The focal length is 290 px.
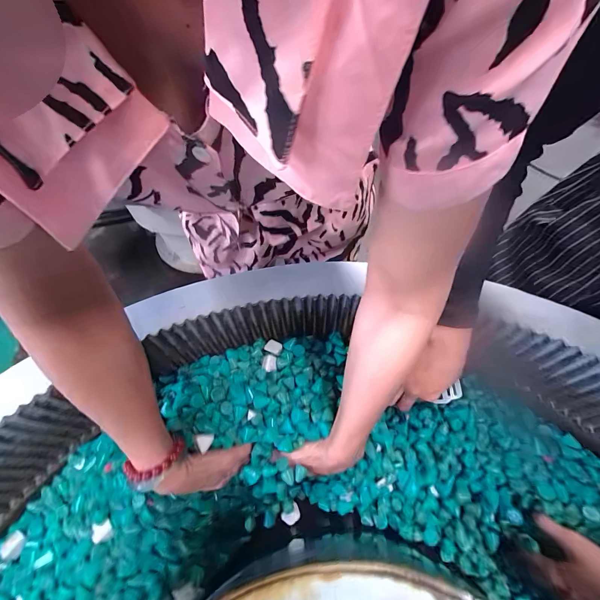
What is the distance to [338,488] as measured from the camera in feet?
1.47

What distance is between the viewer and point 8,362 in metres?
1.29

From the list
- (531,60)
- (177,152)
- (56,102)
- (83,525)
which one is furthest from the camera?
(83,525)

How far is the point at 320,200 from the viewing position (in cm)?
16.5

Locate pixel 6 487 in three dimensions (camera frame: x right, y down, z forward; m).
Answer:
(-0.357, 0.228, 0.350)

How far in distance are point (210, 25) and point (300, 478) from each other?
40.5 centimetres

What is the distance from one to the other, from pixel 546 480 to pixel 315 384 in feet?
1.06

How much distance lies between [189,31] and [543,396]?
1.824 feet

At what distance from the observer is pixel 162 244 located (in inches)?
53.17

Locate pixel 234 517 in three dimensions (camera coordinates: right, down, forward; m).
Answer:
(-0.103, 0.343, 0.452)

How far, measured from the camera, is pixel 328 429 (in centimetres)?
35.7

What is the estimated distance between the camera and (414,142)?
0.454ft

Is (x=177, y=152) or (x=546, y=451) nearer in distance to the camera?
(x=177, y=152)

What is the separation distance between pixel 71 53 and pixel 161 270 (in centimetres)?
135.0

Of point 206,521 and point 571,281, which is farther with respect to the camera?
point 206,521

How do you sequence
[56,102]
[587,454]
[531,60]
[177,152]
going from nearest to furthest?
[531,60]
[56,102]
[177,152]
[587,454]

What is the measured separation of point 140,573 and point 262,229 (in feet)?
1.60

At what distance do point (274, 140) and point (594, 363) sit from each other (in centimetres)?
41.7

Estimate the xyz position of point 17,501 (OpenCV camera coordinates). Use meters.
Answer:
(-0.362, 0.258, 0.368)

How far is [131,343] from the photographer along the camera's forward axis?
0.29 meters

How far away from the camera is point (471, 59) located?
4.33 inches

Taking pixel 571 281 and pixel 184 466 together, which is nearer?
pixel 184 466

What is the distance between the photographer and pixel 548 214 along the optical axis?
379 millimetres
